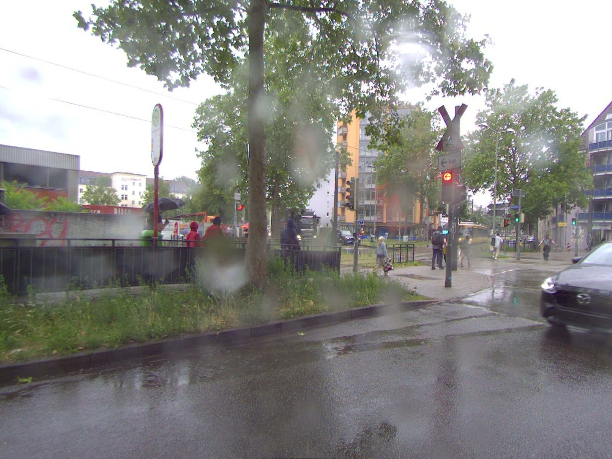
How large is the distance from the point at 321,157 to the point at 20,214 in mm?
23077

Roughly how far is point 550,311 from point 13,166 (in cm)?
2683

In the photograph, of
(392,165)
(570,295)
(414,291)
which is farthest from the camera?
(392,165)

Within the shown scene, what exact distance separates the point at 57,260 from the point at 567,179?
132 ft

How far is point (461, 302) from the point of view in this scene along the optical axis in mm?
7821

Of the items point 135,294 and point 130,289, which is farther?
point 130,289

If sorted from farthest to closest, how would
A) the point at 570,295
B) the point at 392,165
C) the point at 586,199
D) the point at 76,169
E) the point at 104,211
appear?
the point at 392,165 > the point at 586,199 > the point at 76,169 > the point at 104,211 > the point at 570,295

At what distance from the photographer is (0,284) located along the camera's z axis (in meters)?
5.18

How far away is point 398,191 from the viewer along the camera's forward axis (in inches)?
2220

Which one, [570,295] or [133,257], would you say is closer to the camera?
[570,295]

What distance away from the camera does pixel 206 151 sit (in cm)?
2668

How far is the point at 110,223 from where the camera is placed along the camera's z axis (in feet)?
58.5

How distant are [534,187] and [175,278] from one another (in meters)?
36.0

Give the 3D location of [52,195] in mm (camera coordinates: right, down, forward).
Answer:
(-13528, -1732, 20047)

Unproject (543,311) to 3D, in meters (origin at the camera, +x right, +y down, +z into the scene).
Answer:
(3.86, 1.28, 6.14)

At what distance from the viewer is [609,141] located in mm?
44720

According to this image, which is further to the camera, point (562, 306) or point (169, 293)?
point (169, 293)

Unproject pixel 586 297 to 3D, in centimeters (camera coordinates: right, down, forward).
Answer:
(430, 100, 578)

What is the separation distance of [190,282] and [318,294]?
8.16 feet

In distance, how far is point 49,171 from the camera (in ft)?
76.2

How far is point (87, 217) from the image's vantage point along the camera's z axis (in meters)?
16.6

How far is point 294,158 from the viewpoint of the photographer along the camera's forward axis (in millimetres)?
28286

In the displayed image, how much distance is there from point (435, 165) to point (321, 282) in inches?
202
